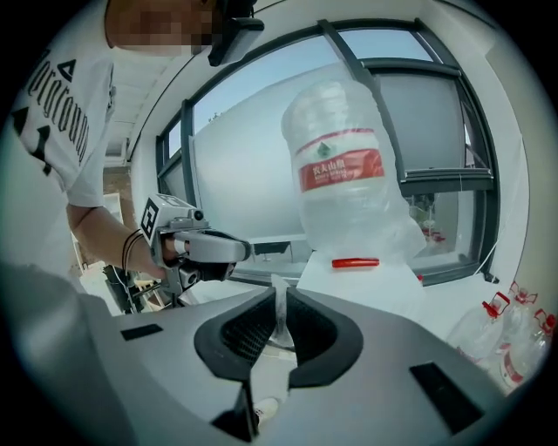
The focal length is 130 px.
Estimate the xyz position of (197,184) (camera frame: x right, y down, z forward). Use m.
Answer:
(-1.072, -0.504, 1.516)

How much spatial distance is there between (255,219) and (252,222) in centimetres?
4.7

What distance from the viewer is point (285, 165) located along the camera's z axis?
1012mm

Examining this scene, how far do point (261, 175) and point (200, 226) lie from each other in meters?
1.000

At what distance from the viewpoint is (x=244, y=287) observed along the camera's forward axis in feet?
4.324

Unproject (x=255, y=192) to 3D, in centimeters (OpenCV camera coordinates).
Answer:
(-21.6, -27.1, 116.2)

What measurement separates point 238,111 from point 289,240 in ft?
4.843

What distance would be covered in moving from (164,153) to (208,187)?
1633 millimetres

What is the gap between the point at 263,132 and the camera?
1.051 metres

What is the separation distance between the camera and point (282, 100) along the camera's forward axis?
932mm

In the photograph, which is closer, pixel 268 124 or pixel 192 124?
pixel 268 124

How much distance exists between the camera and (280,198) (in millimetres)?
1072

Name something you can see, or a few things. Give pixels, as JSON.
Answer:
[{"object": "big water jug", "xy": [345, 174]}]

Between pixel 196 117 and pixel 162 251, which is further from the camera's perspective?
pixel 196 117

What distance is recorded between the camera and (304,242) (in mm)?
1050

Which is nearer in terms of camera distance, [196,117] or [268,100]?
[268,100]

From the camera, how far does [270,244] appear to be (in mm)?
1192

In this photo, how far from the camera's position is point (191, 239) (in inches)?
5.68
